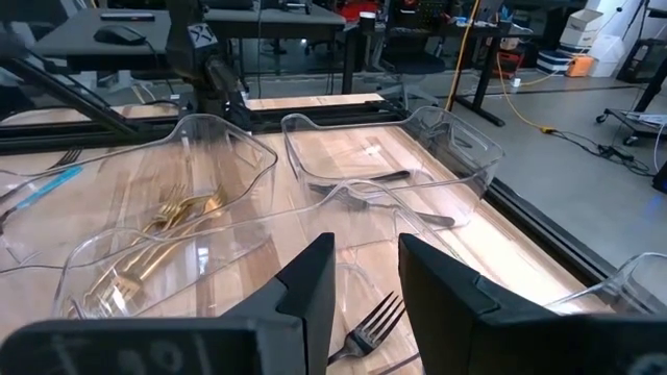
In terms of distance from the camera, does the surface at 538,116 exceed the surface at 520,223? yes
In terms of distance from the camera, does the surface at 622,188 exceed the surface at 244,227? yes
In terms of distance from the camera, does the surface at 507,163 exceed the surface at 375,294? yes
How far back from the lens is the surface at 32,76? roughly 0.474 m
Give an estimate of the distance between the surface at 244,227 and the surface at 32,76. roughly 0.383 m
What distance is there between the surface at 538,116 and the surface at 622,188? roughly 1.267 m
